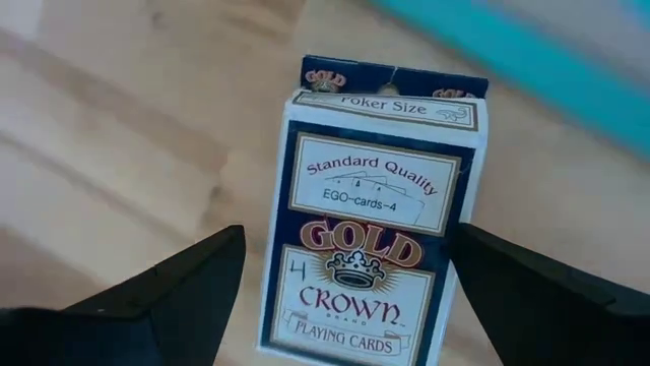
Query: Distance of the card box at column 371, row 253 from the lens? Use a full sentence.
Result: From the viewpoint of this photo, the card box at column 371, row 253 is 10 cm away.
